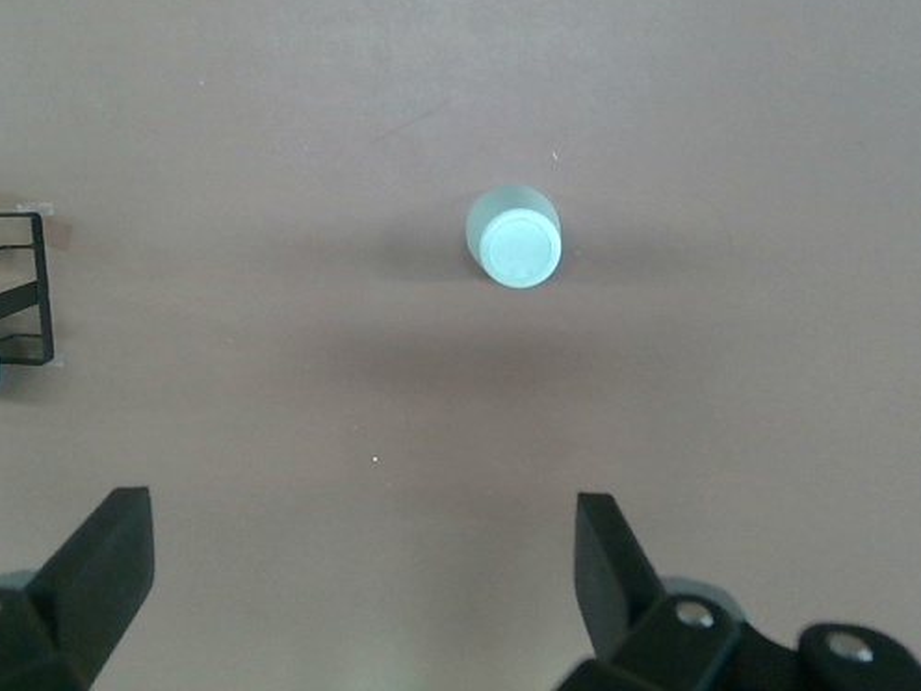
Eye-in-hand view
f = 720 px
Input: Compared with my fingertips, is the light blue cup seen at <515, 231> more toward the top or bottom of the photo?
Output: The light blue cup seen at <515, 231> is closer to the top edge than the fingertips.
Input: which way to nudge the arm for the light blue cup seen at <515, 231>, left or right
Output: I'd say right.
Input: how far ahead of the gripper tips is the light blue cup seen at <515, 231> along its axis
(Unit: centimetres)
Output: 33.5 centimetres along the approach axis.
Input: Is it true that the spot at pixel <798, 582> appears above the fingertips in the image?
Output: No.
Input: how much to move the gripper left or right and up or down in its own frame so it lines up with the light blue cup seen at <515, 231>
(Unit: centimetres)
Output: The gripper should go 8.0 centimetres right and 3.3 centimetres up.
